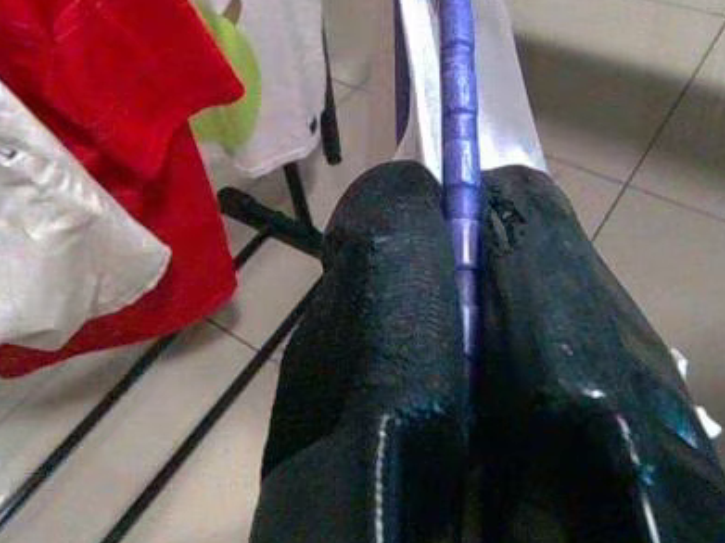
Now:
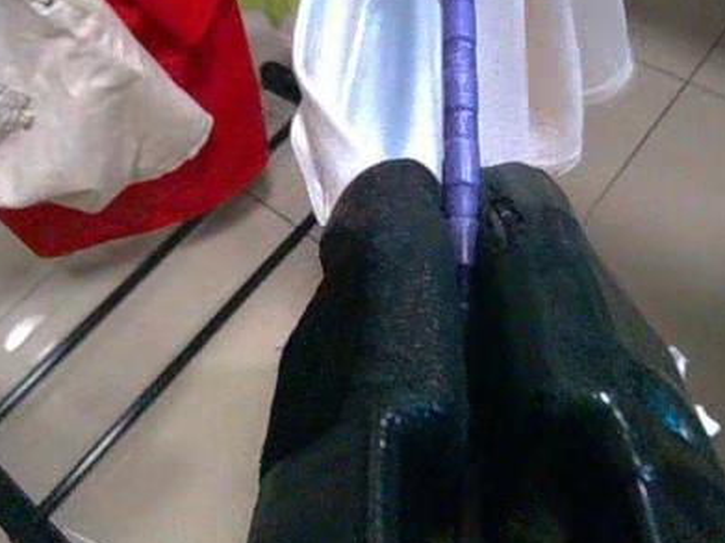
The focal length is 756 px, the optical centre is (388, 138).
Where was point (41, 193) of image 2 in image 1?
[0, 335]
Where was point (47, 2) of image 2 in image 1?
[9, 154]
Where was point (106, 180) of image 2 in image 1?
[66, 318]
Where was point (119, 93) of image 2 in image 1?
[79, 233]
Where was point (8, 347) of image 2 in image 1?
out of view
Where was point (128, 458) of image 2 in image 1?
out of view
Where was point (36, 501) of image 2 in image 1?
out of view
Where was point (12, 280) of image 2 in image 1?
out of view
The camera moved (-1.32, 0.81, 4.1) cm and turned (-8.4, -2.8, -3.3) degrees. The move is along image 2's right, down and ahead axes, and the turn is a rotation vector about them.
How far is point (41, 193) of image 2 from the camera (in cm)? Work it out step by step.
In image 1: (0, 335)
Lens distortion: small
With the camera's turn undone = (0, 335) rotated by (8.4, 2.8, 3.3) degrees = (47, 197)
Parallax in x = 47 - 41 = 6 px, too small to triangulate
Depth: about 61.5 cm
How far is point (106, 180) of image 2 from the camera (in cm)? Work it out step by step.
In image 1: (66, 318)
Lens distortion: small
With the camera's turn undone = (66, 318) rotated by (8.4, 2.8, 3.3) degrees = (109, 185)
Parallax in y = 185 - 180 = 5 px, too small to triangulate
Depth: about 64.5 cm
